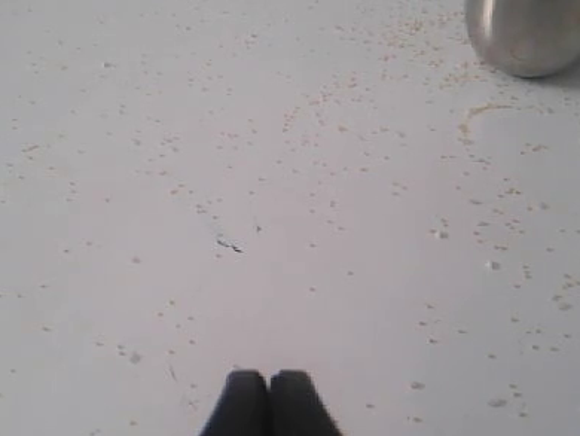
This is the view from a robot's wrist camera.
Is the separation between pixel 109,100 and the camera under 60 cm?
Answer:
Yep
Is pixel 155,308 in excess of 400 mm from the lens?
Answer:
Nope
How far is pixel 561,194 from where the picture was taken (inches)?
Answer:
Around 13.4 in
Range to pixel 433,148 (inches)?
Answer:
Around 14.5 in
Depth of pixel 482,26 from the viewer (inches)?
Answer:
Around 15.4 in
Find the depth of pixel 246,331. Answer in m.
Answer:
Around 0.294 m
